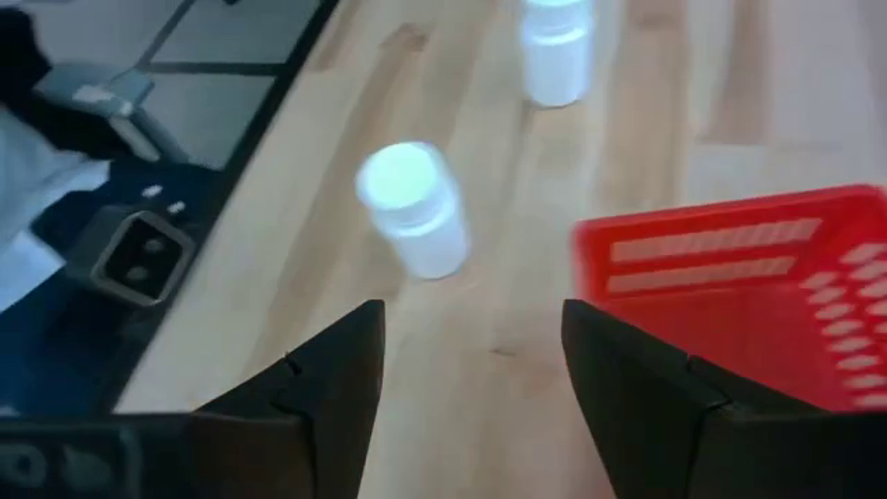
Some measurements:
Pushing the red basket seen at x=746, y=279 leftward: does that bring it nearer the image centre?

yes

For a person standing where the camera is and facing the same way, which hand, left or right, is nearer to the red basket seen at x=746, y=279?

right

